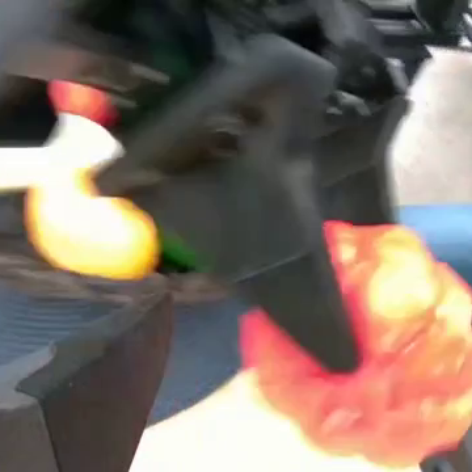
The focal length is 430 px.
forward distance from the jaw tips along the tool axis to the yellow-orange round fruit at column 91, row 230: 12cm
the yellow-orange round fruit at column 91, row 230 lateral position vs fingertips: Left 11cm
